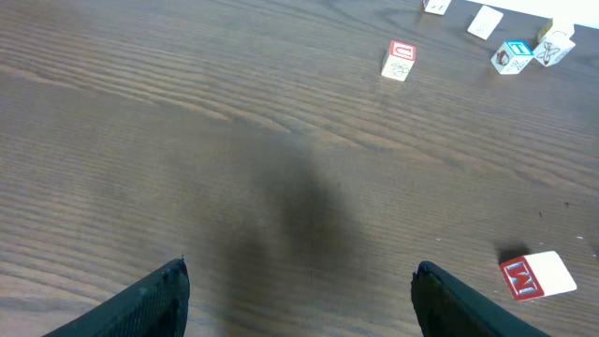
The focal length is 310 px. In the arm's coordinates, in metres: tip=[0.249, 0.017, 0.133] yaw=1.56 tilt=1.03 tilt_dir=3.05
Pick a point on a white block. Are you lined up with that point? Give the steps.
White block: at (515, 55)
Going straight down, the gripper lands at: (271, 323)
Error right in the picture ≈ 0.284 m
Error up in the picture ≈ 0.303 m
Picture right, in the arm's axes = (cos(yaw), sin(yaw)) = (cos(1.56), sin(1.56)) = (0.011, 1.000)
Picture up, in the arm's axes = (-sin(yaw), cos(yaw)) = (-1.000, 0.011)
Move = error right * picture right + error up * picture up = 0.284 * (0.011, 1.000) + 0.303 * (-1.000, 0.011) = (-0.300, 0.287) m
New position = tip + move = (0.249, 0.017) + (-0.300, 0.287) = (-0.051, 0.304) m
Distance to move = sqrt((-0.300)^2 + 0.287^2) = 0.415 m
Lined up (within 0.02 m)? 0.415 >= 0.02, so no
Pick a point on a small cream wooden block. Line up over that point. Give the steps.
Small cream wooden block: at (400, 59)
Going straight down, the gripper lands at: (271, 323)
Error right in the picture ≈ 0.127 m
Error up in the picture ≈ 0.269 m
Picture right, in the arm's axes = (cos(yaw), sin(yaw)) = (cos(1.56), sin(1.56)) = (0.011, 1.000)
Picture up, in the arm's axes = (-sin(yaw), cos(yaw)) = (-1.000, 0.011)
Move = error right * picture right + error up * picture up = 0.127 * (0.011, 1.000) + 0.269 * (-1.000, 0.011) = (-0.268, 0.130) m
New position = tip + move = (0.249, 0.017) + (-0.268, 0.130) = (-0.019, 0.147) m
Distance to move = sqrt((-0.268)^2 + 0.130^2) = 0.298 m
Lined up to begin with (within 0.02 m)? 0.298 >= 0.02, so no
